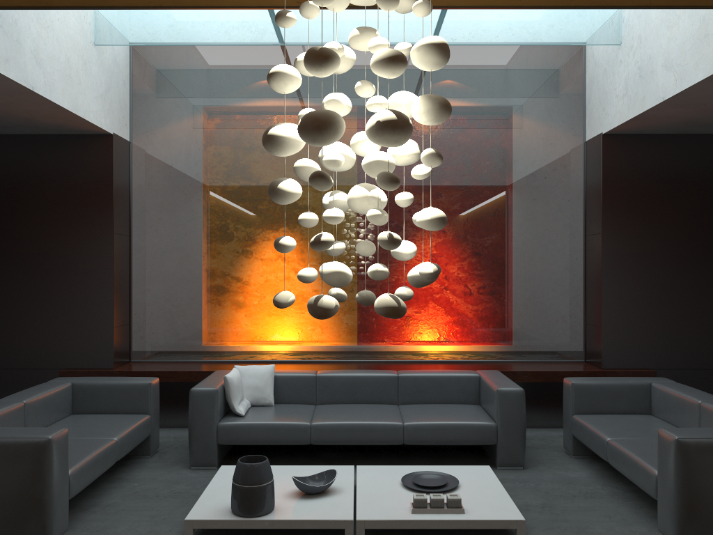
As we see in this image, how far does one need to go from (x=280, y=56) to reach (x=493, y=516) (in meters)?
5.17

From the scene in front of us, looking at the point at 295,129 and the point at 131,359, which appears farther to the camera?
the point at 131,359

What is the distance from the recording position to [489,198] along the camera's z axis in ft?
22.2

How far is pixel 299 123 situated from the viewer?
196cm

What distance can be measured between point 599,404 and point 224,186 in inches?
171

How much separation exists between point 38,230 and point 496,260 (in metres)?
4.81

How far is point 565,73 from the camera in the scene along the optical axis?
677 cm

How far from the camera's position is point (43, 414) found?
4802 mm

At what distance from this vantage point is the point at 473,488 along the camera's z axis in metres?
4.16

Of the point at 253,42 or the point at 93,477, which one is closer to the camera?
the point at 93,477

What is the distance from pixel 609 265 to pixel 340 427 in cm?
327

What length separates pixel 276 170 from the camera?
677cm

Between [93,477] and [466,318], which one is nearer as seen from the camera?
[93,477]

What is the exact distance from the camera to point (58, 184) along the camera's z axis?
6295mm

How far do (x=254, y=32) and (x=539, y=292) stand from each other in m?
3.99

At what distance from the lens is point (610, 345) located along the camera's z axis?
628 cm

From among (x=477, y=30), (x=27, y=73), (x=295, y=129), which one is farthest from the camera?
(x=477, y=30)

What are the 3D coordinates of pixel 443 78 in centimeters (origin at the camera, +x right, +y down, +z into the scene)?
(96, -207, 677)

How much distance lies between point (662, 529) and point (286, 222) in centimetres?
452

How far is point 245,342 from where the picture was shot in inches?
267

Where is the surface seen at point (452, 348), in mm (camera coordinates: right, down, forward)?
(1049, 889, 6768)

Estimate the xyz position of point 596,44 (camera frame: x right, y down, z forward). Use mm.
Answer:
(2269, -2111, 5842)

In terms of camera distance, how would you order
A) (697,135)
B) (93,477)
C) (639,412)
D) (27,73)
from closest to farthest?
(93,477) → (27,73) → (639,412) → (697,135)
